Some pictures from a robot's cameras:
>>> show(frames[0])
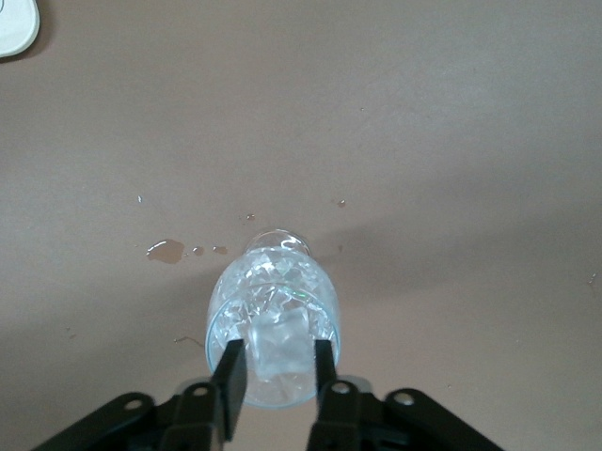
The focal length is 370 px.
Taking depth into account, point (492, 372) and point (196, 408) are 39 centimeters apart.
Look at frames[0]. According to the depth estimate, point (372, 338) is 38 centimeters from the camera.
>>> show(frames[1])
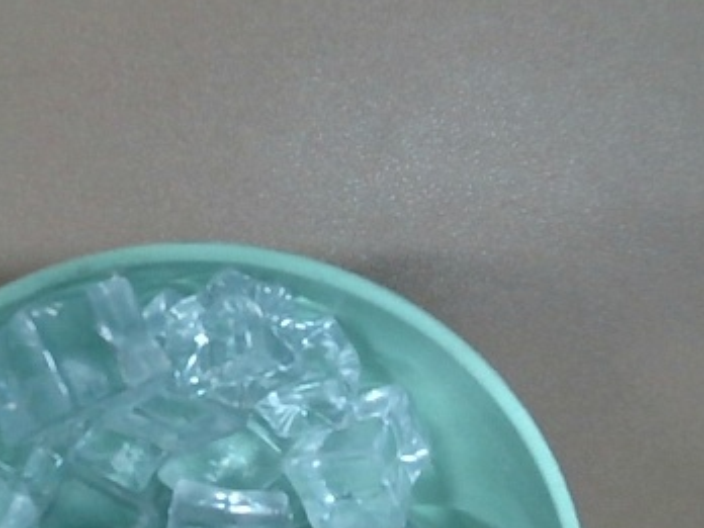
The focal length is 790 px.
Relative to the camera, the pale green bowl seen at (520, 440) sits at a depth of 13 centimeters.
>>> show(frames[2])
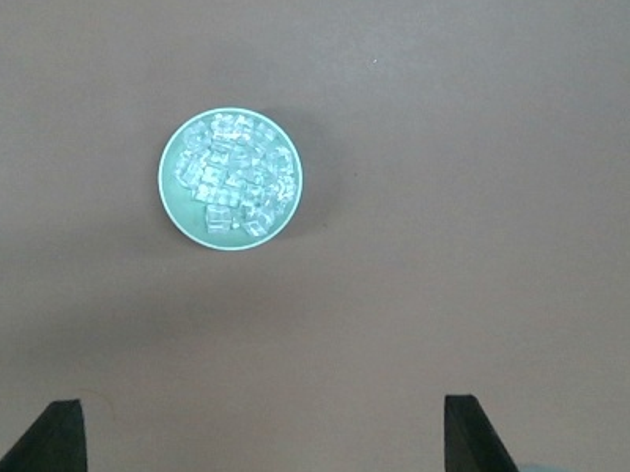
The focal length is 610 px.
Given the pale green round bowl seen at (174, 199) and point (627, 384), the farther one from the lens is point (627, 384).
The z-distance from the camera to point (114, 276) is 63 centimeters.
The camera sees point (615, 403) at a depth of 69 centimeters.
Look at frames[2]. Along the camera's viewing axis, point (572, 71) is 61 centimeters out.
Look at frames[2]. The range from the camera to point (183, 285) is 64 centimeters.
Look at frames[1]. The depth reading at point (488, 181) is 19 centimeters.
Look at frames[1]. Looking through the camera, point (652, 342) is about 19 centimeters away.
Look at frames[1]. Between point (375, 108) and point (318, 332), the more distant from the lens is point (375, 108).
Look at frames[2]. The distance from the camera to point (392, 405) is 67 centimeters.
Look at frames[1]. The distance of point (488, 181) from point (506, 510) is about 8 centimeters.
